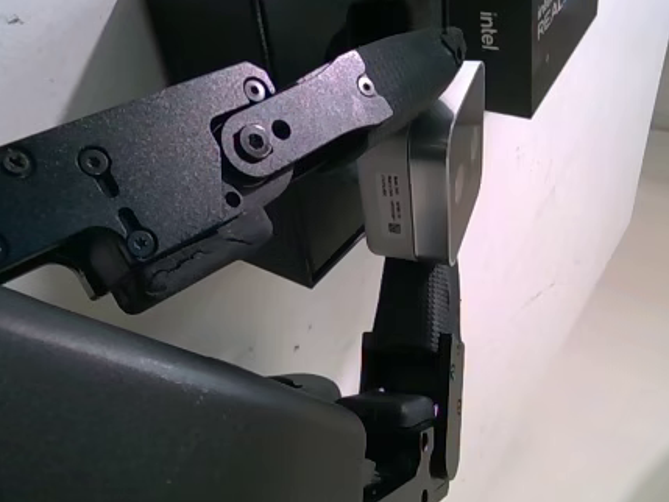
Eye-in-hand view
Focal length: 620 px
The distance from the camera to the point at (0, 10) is 12.1 cm.
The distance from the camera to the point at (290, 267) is 17.3 cm.
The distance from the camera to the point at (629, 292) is 113.4 cm.
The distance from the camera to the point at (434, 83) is 11.9 cm.
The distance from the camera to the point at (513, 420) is 66.2 cm.
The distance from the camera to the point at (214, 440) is 7.0 cm.
